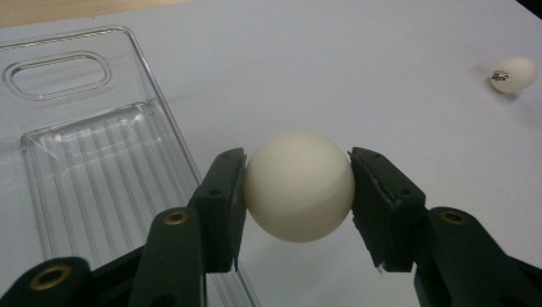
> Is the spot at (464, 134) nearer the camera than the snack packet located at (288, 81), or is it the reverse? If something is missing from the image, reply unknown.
unknown
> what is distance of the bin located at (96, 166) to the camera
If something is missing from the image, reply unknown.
Somewhere near 20.4 cm.
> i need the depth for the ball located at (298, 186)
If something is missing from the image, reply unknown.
About 8.7 cm from the camera.
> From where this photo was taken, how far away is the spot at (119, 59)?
Around 25.1 cm.
